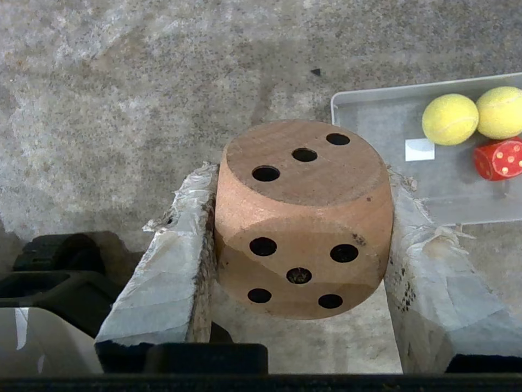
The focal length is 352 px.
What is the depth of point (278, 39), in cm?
48.3
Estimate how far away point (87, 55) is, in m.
0.51
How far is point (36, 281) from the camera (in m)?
0.37
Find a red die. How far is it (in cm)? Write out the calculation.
Location: (501, 159)
Endpoints: (499, 141), (505, 179)
Span in the image = √((505 - 499)² + (179 - 141)²) = 38 px
Real span ≈ 5.0 cm
Depth = focal length × real span / span in the image = 352 × 5.0 / 38 = 46.3 cm
